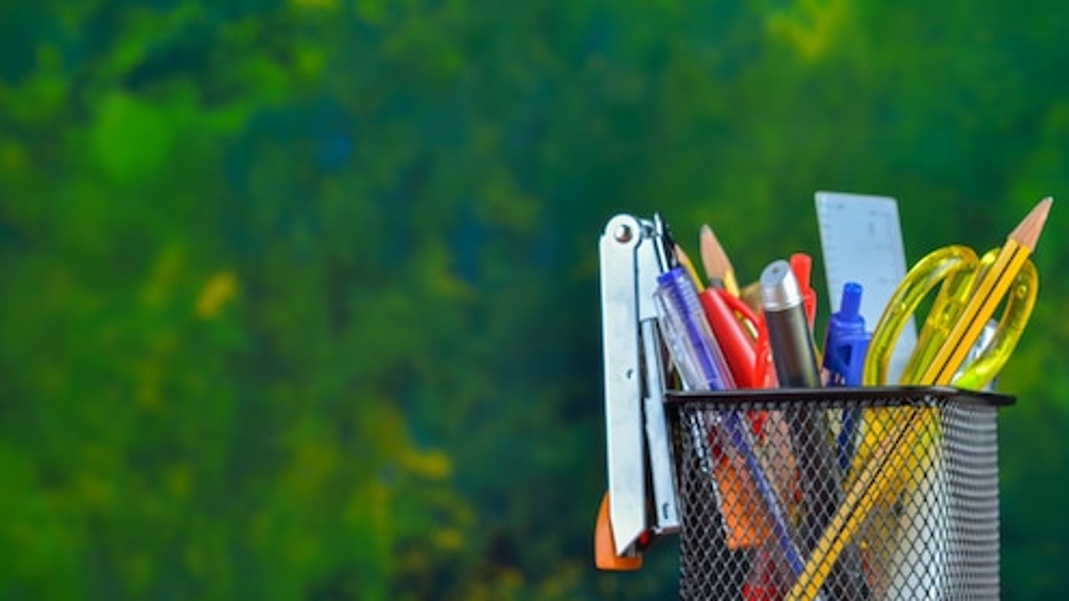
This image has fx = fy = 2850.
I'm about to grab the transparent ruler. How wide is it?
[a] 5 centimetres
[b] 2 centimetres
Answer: b
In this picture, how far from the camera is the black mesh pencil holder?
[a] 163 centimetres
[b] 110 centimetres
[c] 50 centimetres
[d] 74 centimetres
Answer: d
